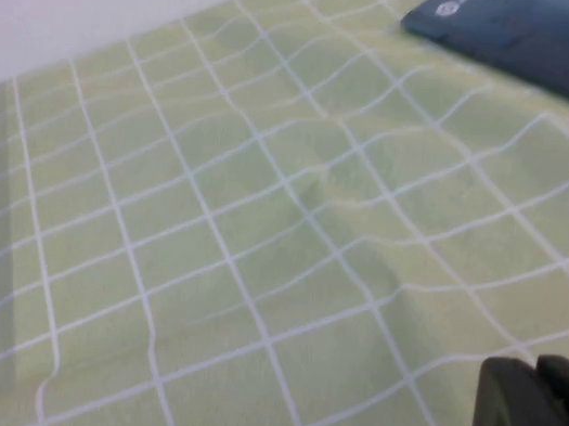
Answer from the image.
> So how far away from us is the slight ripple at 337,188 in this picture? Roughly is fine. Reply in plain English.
Estimated at 410 mm.
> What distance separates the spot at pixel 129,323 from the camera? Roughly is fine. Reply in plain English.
Looks like 359 mm.
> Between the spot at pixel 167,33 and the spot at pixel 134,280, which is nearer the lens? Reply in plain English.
The spot at pixel 134,280, it seems.
